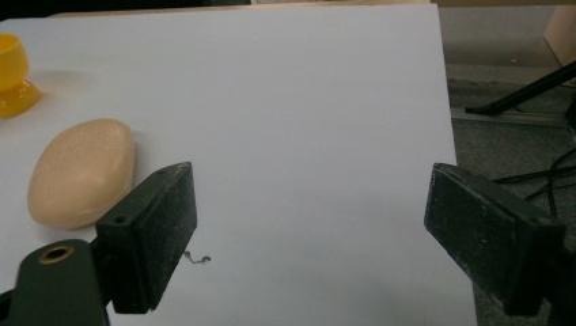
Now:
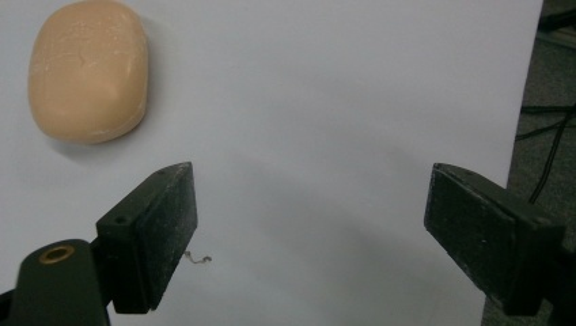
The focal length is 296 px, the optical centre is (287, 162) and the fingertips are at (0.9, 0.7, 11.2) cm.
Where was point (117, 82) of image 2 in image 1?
[105, 169]
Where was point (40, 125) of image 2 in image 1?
[33, 214]
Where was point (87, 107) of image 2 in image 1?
[77, 191]
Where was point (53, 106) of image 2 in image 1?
[48, 194]
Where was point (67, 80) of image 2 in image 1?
[63, 173]
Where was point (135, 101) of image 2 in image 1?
[120, 182]
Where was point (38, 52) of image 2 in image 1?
[43, 159]
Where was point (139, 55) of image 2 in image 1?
[126, 149]
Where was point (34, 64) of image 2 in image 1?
[38, 167]
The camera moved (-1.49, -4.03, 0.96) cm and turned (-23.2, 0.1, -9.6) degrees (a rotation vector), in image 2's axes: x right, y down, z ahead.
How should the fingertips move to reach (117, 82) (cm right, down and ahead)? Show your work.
In image 1: (105, 169)
Lens distortion: small
With the camera's turn undone = (105, 169) rotated by (23.2, -0.1, 9.6) degrees = (98, 9)
Disparity in y = 9 − 82 = -73 px
Pixels from centre = 9 − 162 = -153 px
Depth = (focal length × move down − pixels from centre × move ahead) / disparity = (296 × (-4.03) − (-153) × 0.96) / (-73) = (-1192.88 − (-146.88)) / (-73) = -1046 / (-73) = 14.3 cm
Right of the camera = (x − centre x) × depth / focal length = (117 − 287) × 14.3 / 296 = -8.2 cm
Down from the camera = (y − centre y) × depth / focal length = (82 − 162) × 14.3 / 296 = -3.9 cm
From the fingertips = (right, down, depth) − fingertips = (-8.2, -3.9, 14.3) − (0.9, 0.7, 11.2) = (-9.1, -4.6, 3.1) cm
Is that point where the fingertips would close? no
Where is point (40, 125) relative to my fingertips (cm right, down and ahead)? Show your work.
In image 1: (33, 214)
Lens distortion: small
With the camera's turn undone = (33, 214) rotated by (23.2, -0.1, 9.6) degrees = (27, 47)
Disparity in y = 47 − 125 = -78 px
Pixels from centre = 47 − 162 = -115 px
Depth = (focal length × move down − pixels from centre × move ahead) / disparity = (296 × (-4.03) − (-115) × 0.96) / (-78) = (-1192.88 − (-110.4)) / (-78) = -1082.48 / (-78) = 13.9 cm
Right of the camera ≈ -11.8 cm
Down from the camera ≈ -1.7 cm
From the fingertips = (right, down, depth) − fingertips = (-11.8, -1.7, 13.9) − (0.9, 0.7, 11.2) = (-12.7, -2.4, 2.7) cm
Is that point where the fingertips would close? no
